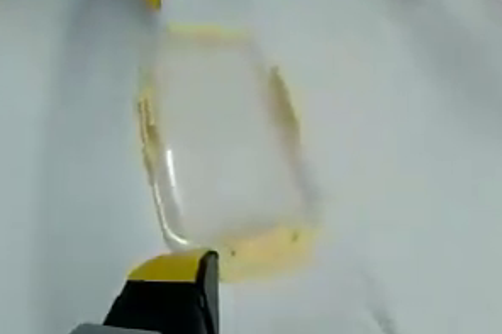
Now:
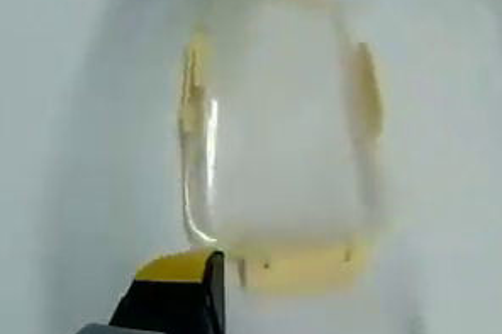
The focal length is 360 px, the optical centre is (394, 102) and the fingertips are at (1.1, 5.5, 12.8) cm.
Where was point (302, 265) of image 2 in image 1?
[260, 249]
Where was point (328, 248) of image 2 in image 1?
[276, 232]
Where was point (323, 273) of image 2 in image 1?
[277, 255]
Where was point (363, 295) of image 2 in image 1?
[318, 271]
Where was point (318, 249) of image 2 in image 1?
[269, 234]
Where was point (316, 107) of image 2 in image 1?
[247, 125]
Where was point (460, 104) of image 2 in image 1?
[373, 102]
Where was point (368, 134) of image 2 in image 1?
[291, 138]
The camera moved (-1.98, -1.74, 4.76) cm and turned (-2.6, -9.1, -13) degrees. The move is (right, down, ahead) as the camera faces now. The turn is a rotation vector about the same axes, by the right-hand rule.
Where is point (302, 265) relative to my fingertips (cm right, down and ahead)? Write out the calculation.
Same point in image 1: (260, 249)
Lens distortion: large, but it mostly cancels out here
Without the rotation = (260, 249) rotated by (2.6, 9.1, 13) degrees = (298, 198)
Disparity in y = 198 - 265 = -67 px
Pixels from centre = 198 - 102 = 96 px
Depth = (focal length × move down - pixels from centre × move ahead) / disparity = (360 × (-1.74) - 96 × 4.76) / (-67) = (-626.4 - 456.96) / (-67) = -1083.36 / (-67) = 16.2 cm
Right of the camera ≈ -4.5 cm
Down from the camera ≈ 8.2 cm
Offset = (right, down, depth) - fingertips = (-4.5, 8.2, 16.2) - (1.1, 5.5, 12.8) = (-5.6, 2.7, 3.4) cm
If I closed now, would that point be between the fingertips? no
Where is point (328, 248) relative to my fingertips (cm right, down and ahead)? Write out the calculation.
Same point in image 1: (276, 232)
Lens distortion: large, but it mostly cancels out here
Without the rotation = (276, 232) rotated by (2.6, 9.1, 13) degrees = (315, 187)
Disparity in y = 187 - 248 = -61 px
Pixels from centre = 187 - 102 = 85 px
Depth = (focal length × move down - pixels from centre × move ahead) / disparity = (360 × (-1.74) - 85 × 4.76) / (-61) = (-626.4 - 404.6) / (-61) = -1031 / (-61) = 16.9 cm
Right of the camera ≈ -3.3 cm
Down from the camera ≈ 7.4 cm
Offset = (right, down, depth) - fingertips = (-3.3, 7.4, 16.9) - (1.1, 5.5, 12.8) = (-4.4, 1.9, 4.1) cm
If I closed now, would that point be between the fingertips? no
